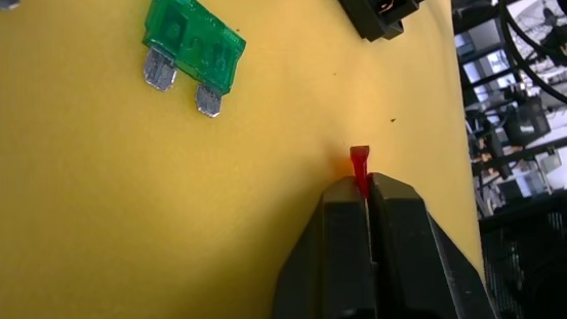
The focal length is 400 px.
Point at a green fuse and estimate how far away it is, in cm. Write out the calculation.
Position in the image: (186, 39)
Edges: (144, 23), (235, 71)
Size in pixels = √((235 − 144)² + (71 − 23)²) = 103 px
True size ≈ 1.9 cm
Depth = focal length × true size / size in pixels = 400 × 1.9 / 103 = 7.4 cm
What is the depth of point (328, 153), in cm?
10.6
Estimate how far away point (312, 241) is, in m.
0.08
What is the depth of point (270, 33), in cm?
10.3
